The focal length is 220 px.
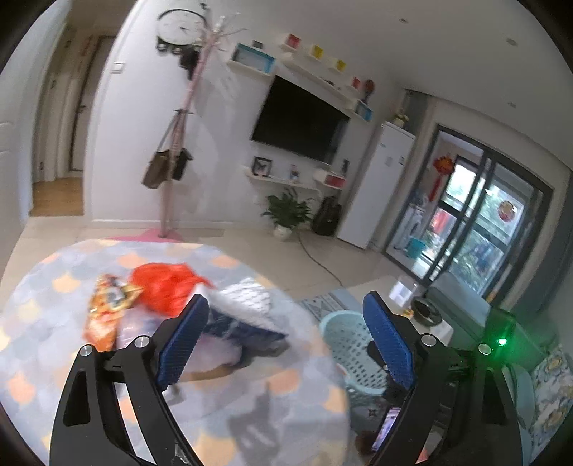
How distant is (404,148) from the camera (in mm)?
2269

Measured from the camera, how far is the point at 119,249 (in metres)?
0.336

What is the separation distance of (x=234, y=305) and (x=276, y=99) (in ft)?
6.029

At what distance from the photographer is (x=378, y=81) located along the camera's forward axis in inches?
81.32

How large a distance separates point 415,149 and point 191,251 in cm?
317.2

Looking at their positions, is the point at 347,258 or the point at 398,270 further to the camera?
the point at 398,270

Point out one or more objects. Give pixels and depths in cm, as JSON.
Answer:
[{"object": "desk", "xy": [250, 401], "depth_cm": 21.5}]

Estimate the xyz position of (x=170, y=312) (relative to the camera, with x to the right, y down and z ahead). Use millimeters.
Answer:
(-148, 95, 242)

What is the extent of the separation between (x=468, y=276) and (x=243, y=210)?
3976mm

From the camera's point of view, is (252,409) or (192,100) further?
(192,100)

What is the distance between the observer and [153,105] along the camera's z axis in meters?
1.140

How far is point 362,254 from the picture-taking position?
280.7 cm

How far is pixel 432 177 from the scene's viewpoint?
346.1 centimetres

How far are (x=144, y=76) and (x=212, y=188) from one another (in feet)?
3.749

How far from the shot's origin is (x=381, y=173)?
246.1 cm

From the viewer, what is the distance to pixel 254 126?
1678 millimetres

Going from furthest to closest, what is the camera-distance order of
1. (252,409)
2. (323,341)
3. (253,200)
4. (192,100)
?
(253,200) → (192,100) → (323,341) → (252,409)

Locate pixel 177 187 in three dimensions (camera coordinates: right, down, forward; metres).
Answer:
(-0.892, -0.416, 1.623)
